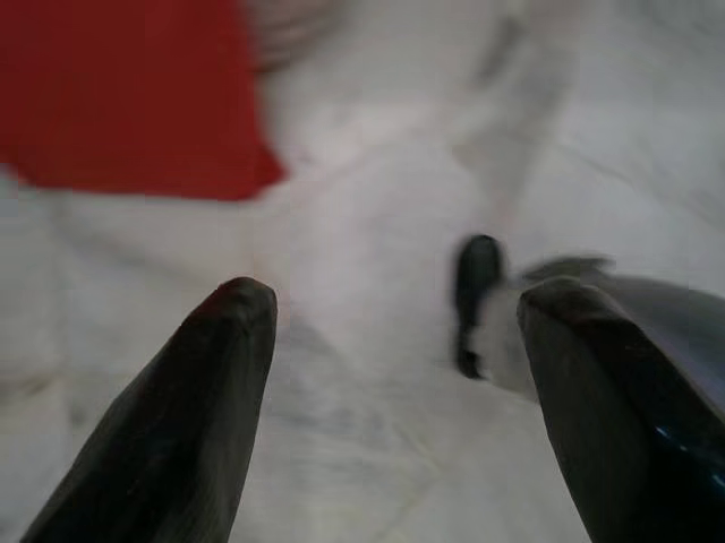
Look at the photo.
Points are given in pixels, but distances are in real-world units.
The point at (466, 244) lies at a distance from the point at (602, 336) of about 53.8 centimeters.
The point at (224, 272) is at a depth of 61.0 centimeters.
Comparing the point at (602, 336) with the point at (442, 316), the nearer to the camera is the point at (602, 336).
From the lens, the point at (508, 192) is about 60.7 centimeters away.
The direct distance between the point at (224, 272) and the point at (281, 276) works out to 7.9 centimeters.
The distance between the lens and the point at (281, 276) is 59.9 centimeters.
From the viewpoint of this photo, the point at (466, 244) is 59.9 centimeters away.
